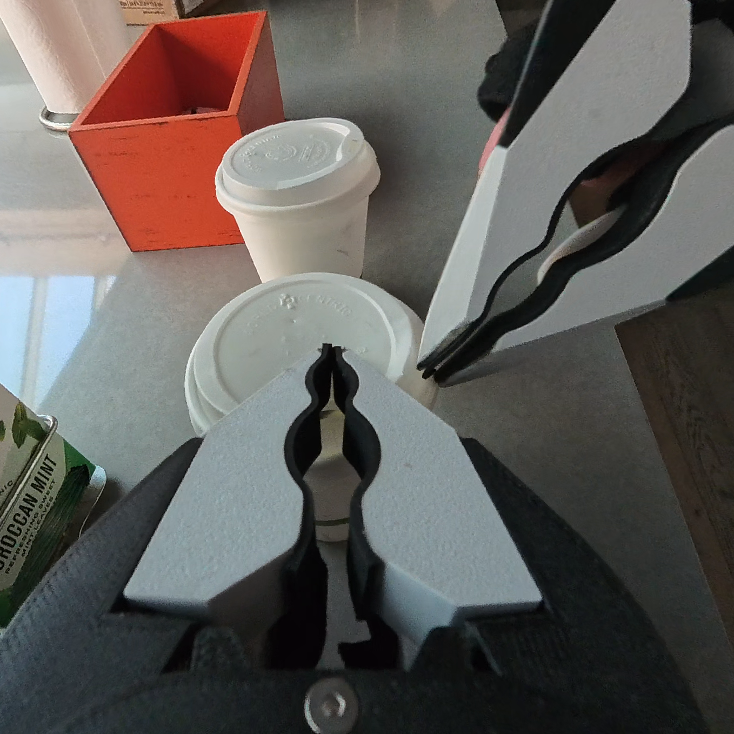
The spot at <569, 227> — depth? Answer in a sentence.
From the viewpoint of this photo, the spot at <569, 227> is 36.6 centimetres away.
The spot at <558, 231> — depth? Answer in a sentence.
From the viewpoint of this photo, the spot at <558, 231> is 36.2 centimetres away.
The spot at <661, 647> — depth? Answer in a sentence.
From the viewpoint of this photo, the spot at <661, 647> is 5.8 centimetres away.
The spot at <553, 337> — depth? Answer in a sentence.
From the viewpoint of this photo, the spot at <553, 337> is 13.2 centimetres away.
The spot at <477, 121> — depth? Answer in a sentence.
From the viewpoint of this photo, the spot at <477, 121> is 52.5 centimetres away.
The spot at <405, 34> — depth? Answer in a sentence.
From the viewpoint of this photo, the spot at <405, 34> is 73.1 centimetres away.
Any idea how far the spot at <477, 121> is from the spot at <661, 647>? Answer in a sentence.
As the crow flies, the spot at <477, 121> to the spot at <661, 647> is 56.6 centimetres.
